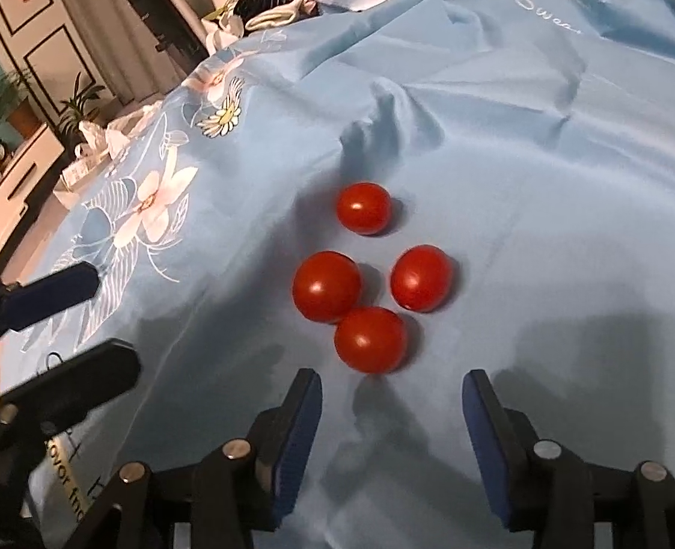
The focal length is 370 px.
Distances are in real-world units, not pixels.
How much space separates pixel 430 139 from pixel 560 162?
8.2 centimetres

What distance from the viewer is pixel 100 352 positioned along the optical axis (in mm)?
93

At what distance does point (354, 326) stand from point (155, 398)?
0.300 feet

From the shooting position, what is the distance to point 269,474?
2.82 inches

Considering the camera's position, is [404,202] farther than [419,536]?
Yes

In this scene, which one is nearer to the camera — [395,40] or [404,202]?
[404,202]

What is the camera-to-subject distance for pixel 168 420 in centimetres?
14.0

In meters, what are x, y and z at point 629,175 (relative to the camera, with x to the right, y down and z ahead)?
(0.161, -0.059, 0.155)

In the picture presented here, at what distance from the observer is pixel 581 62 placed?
0.235 m

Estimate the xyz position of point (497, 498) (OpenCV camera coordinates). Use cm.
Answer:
(3.3, 4.9, 6.4)

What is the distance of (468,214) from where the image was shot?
0.183 m

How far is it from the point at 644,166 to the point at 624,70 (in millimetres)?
176

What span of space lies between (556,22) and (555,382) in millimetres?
429

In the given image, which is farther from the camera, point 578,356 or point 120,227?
point 120,227

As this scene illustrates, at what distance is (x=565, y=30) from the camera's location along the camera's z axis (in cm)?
28.9

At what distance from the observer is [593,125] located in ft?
0.523

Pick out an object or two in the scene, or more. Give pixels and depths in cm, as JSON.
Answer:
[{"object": "larger tomato", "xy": [327, 285], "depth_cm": 15.5}]

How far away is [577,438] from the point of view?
0.108 metres
